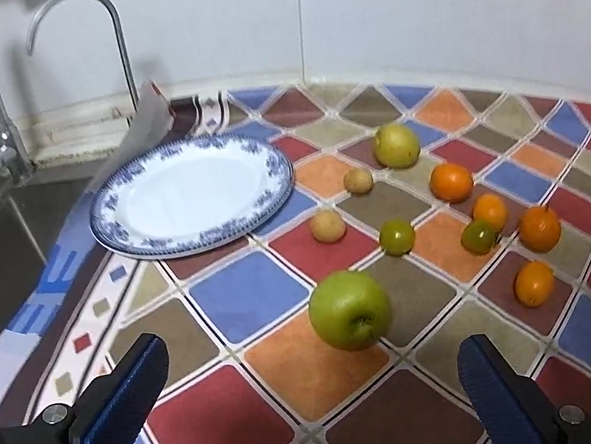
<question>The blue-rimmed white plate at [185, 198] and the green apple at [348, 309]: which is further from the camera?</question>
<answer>The blue-rimmed white plate</answer>
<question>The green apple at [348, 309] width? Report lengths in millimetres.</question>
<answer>About 50 mm</answer>
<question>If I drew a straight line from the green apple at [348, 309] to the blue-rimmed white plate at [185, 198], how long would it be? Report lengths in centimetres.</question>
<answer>About 23.4 cm</answer>
